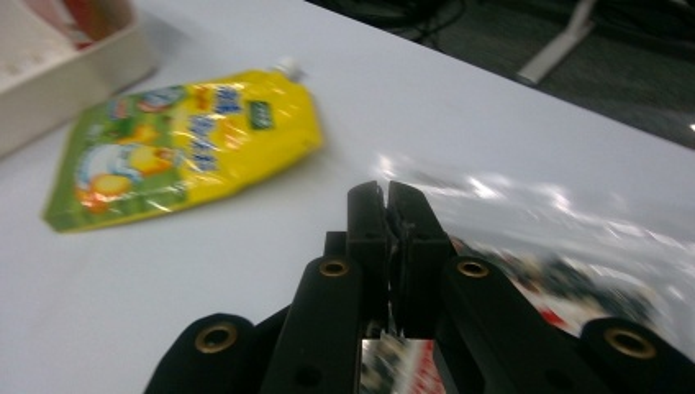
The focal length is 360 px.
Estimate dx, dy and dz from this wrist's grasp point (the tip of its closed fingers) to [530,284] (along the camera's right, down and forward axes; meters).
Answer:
(0.088, 0.040, 0.076)

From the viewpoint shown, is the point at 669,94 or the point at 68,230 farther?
the point at 669,94

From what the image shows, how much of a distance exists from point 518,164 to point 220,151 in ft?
0.72

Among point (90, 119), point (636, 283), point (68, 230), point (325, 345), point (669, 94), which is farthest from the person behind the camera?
point (669, 94)

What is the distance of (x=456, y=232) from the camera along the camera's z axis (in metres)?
0.22

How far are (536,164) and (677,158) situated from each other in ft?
0.32

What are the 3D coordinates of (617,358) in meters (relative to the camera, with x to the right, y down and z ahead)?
(0.040, 0.024, 0.052)

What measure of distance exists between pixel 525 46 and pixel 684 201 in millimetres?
1411

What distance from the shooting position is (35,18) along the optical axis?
0.35 meters

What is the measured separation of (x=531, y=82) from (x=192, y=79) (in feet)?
4.02

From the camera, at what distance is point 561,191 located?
24.0 centimetres

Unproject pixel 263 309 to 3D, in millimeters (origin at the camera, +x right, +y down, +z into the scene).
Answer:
(-49, 66, 209)

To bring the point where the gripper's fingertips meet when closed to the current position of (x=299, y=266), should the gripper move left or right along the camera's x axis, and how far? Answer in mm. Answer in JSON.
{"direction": "left", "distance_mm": 39}

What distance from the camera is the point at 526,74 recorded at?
124.8 centimetres

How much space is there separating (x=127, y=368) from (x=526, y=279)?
22.3cm

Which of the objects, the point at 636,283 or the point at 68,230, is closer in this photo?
the point at 636,283

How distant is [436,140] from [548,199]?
0.301 ft

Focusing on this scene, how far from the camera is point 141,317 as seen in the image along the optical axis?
211 millimetres

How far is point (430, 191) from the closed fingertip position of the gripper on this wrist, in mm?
132

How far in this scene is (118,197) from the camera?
9.67 inches

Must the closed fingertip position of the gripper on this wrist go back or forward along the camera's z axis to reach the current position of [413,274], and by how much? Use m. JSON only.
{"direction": "back", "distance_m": 0.037}

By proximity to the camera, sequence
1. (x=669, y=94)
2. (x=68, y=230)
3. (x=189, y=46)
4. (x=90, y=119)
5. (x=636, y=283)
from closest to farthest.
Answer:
(x=636, y=283) < (x=68, y=230) < (x=90, y=119) < (x=189, y=46) < (x=669, y=94)

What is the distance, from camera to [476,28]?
4.953ft

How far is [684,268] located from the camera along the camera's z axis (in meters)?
0.19

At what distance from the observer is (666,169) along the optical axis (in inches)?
9.72

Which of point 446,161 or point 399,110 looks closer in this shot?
point 446,161

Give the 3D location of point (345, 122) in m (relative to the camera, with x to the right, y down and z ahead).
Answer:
(-0.002, -0.062, 0.300)
